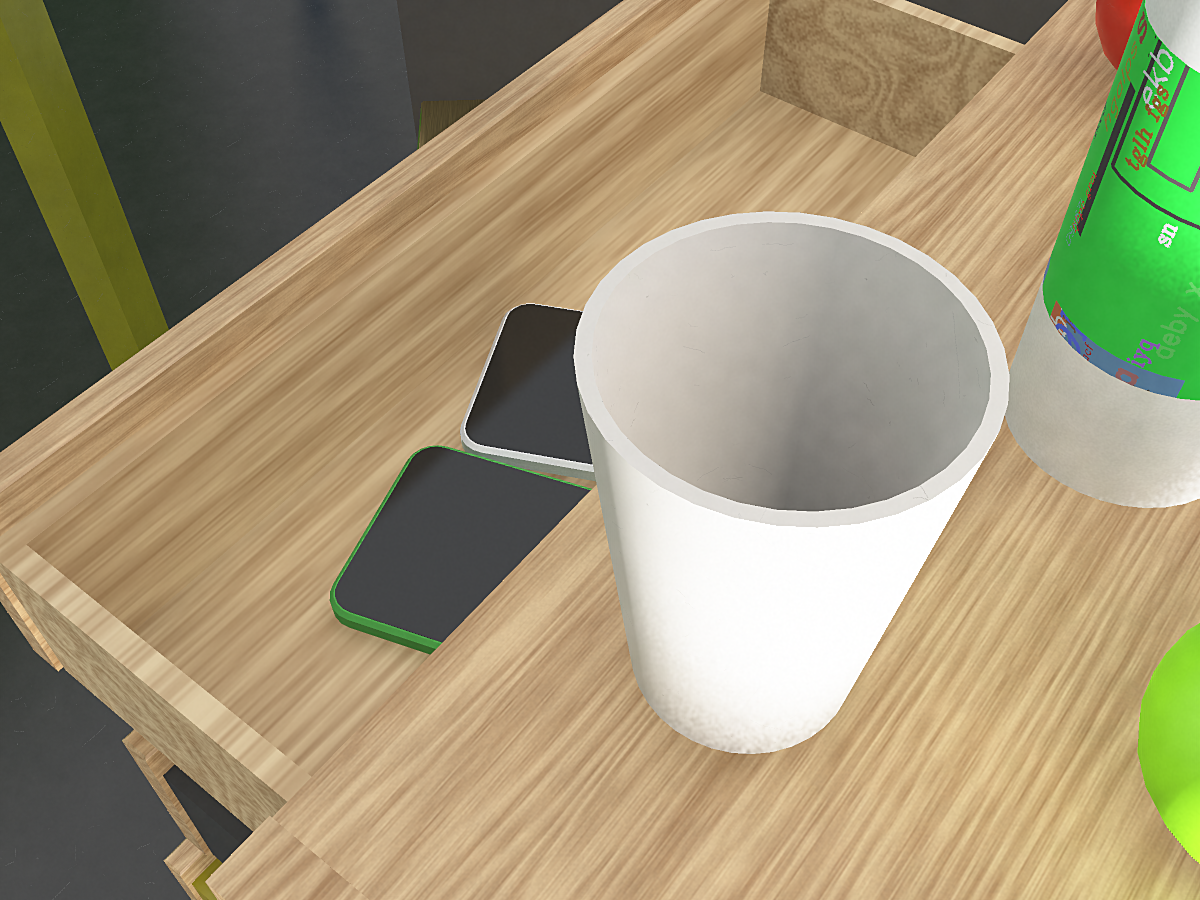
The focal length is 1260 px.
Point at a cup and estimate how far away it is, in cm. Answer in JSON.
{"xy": [777, 420], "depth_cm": 26.5}
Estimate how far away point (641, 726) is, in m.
0.275
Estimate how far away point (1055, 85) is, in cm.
42.3
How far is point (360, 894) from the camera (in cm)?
25.1
